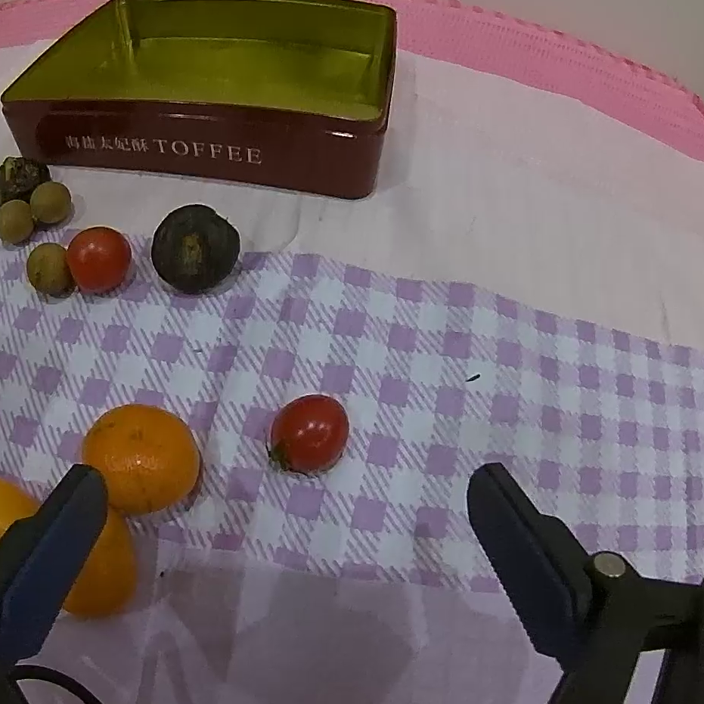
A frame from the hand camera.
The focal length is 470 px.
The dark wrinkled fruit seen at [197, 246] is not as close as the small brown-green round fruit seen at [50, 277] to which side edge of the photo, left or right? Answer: left
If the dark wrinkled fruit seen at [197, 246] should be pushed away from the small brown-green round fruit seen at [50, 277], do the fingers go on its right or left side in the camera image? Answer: left
